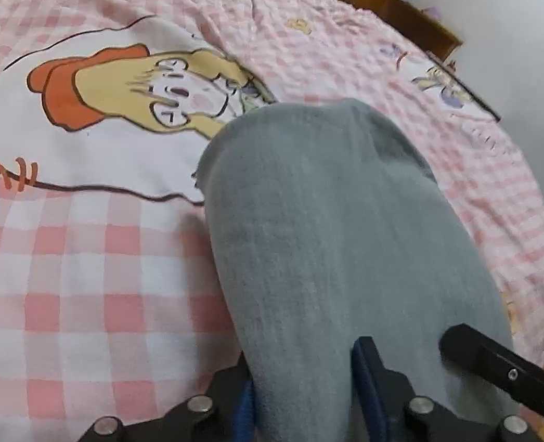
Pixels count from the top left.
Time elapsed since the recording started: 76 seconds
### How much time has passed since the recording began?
76 seconds have passed since the recording began.

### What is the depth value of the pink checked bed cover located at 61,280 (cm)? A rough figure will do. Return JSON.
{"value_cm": 11}

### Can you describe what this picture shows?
A folded or bunched grey cloth is held up by a black gripper above a pink and white checked cover with cartoon drawings on it.

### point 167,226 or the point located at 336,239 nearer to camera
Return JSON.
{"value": "point located at 336,239"}

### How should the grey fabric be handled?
Grip it firmly but gently, since it is soft and can slip or lose its shape.

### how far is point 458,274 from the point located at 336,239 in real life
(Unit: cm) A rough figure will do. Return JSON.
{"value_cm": 8}

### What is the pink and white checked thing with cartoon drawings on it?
It is a patterned cloth cover, which looks like bedding.

